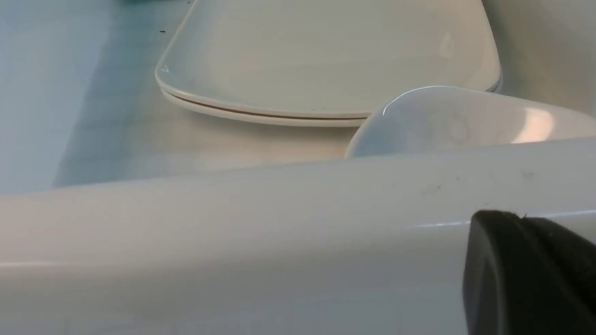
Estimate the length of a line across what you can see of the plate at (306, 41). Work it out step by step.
Physical span ≈ 24.6 cm
Opposite edges: (169, 44), (492, 37)
Span in the image = sqrt((492 - 169)^2 + (44 - 37)^2) = 323 px
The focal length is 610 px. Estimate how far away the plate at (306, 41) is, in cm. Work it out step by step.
Depth = focal length * physical span / span in the image = 610 * 24.6 / 323 = 46.5 cm
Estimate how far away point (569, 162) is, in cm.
16.8
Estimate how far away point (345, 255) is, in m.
0.152
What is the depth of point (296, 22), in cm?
51.3
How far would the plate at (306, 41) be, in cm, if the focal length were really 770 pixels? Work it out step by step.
Depth = focal length * physical span / span in the image = 770 * 24.6 / 323 = 58.6 cm
